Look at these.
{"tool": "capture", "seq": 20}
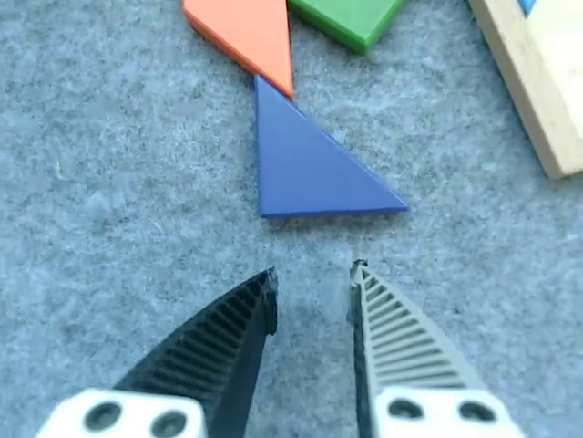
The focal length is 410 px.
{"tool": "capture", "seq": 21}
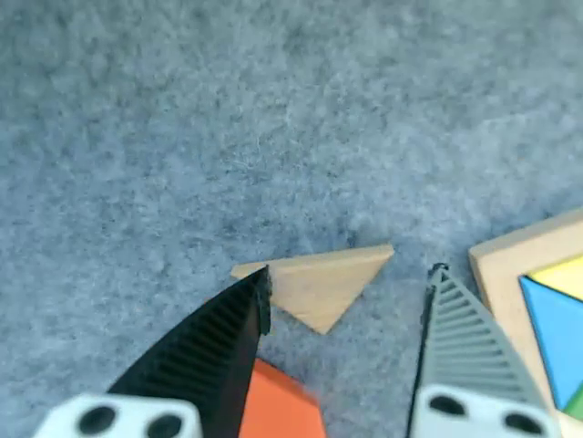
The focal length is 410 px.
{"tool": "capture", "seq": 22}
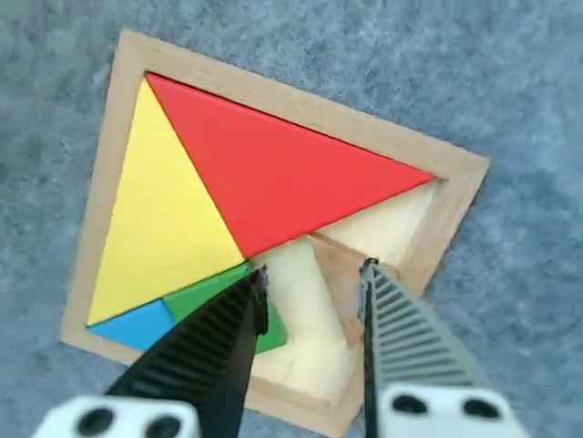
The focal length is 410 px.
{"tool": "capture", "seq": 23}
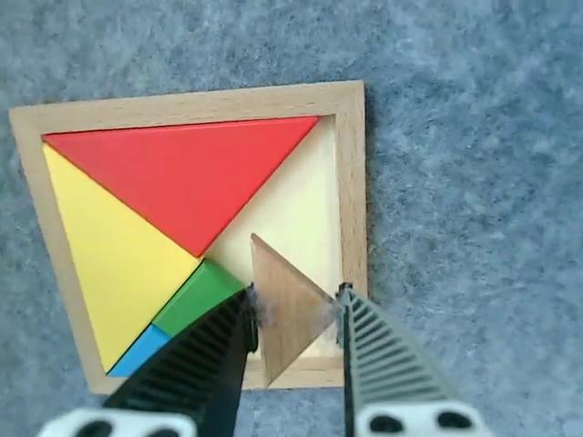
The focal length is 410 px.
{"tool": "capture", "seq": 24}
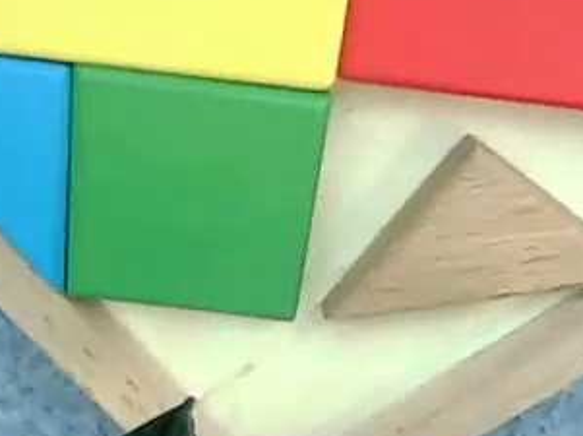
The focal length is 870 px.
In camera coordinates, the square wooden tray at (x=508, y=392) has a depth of 0.14 m.
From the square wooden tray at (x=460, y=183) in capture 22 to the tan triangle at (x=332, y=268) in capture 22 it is 0.05 m.
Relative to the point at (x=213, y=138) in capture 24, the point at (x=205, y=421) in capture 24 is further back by 0.03 m.
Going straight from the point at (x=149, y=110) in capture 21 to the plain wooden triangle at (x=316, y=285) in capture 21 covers 0.07 m.
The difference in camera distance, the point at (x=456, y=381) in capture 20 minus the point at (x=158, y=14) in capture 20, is -0.07 m.
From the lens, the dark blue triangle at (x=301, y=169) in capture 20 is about 0.13 m away.
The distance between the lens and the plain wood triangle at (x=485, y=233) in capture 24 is 0.13 m.
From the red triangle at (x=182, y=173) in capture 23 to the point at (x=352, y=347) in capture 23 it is 0.09 m.
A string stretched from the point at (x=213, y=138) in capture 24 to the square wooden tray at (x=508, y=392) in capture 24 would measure 0.06 m.
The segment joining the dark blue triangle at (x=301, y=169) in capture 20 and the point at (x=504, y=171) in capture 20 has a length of 0.07 m.
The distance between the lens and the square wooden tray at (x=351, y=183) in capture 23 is 0.14 m.
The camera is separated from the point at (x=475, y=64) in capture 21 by 0.11 m.
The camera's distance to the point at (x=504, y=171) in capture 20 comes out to 0.13 m.
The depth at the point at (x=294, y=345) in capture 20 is 0.13 m.
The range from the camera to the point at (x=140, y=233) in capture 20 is 0.14 m.
